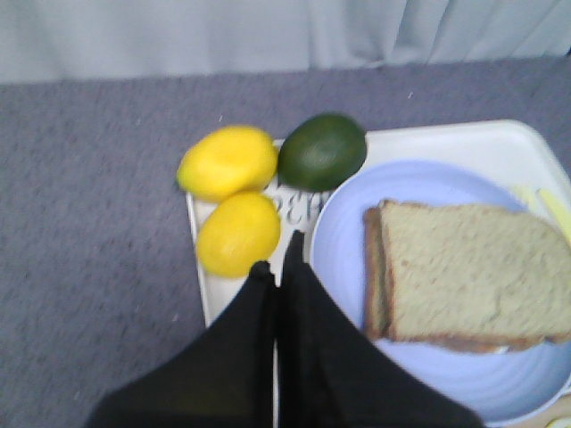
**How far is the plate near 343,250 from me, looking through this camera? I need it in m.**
approx. 0.386 m

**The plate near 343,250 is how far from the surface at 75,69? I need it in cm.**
approx. 30.8 cm

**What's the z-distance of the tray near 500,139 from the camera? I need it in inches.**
approx. 18.7 in

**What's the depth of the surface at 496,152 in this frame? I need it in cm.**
approx. 46.8 cm

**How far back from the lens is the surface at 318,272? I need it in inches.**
approx. 14.6 in

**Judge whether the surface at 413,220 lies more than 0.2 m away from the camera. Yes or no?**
yes

